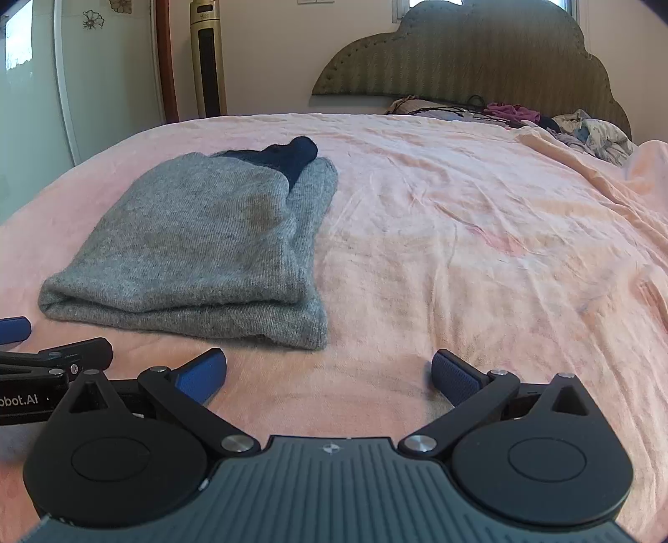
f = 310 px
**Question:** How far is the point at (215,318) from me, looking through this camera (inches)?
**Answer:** 5.6 inches

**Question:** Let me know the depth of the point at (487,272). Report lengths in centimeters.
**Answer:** 18.6 centimeters

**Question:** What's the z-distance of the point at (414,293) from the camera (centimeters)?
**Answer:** 17.6 centimeters

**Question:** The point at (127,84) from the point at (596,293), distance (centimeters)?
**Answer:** 150.4 centimeters

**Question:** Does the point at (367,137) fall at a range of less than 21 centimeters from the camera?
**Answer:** No

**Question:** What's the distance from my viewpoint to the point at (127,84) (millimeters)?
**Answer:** 890 millimeters

